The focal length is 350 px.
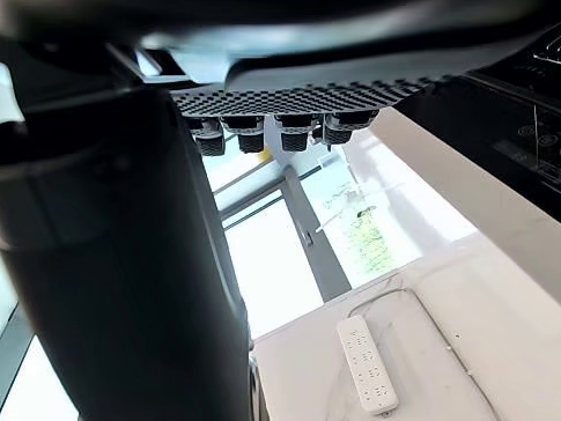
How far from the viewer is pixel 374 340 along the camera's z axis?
81.2 cm

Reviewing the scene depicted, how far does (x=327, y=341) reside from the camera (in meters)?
0.87

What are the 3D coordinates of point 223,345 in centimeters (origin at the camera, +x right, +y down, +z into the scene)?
(-0.9, 2.1, 5.5)

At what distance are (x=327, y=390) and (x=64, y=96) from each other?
856 mm

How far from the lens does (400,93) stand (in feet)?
0.22

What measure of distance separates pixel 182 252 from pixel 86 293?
0.043ft

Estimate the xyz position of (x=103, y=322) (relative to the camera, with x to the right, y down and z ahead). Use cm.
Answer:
(-2.3, 1.5, 4.5)

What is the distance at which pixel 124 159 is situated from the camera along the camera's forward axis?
44 mm

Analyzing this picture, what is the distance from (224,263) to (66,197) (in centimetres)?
2.7

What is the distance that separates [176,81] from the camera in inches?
2.42

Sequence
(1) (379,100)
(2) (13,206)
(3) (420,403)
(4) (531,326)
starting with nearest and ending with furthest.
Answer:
(2) (13,206), (1) (379,100), (4) (531,326), (3) (420,403)

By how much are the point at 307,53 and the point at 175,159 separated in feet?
0.08

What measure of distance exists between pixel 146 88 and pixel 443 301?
620mm

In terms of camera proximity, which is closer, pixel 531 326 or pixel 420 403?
pixel 531 326

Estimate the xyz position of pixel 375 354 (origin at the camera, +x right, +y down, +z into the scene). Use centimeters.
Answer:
(20.5, 31.2, 76.5)

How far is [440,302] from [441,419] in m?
0.22

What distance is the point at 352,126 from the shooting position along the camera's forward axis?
0.14 metres

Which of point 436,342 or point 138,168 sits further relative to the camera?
point 436,342

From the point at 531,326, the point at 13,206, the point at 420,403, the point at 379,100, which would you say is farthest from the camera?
the point at 420,403

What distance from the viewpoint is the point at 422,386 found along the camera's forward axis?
694 mm

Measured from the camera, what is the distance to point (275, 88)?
0.06 m

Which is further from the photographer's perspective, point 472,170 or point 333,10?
point 472,170

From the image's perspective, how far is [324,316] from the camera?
0.93 m
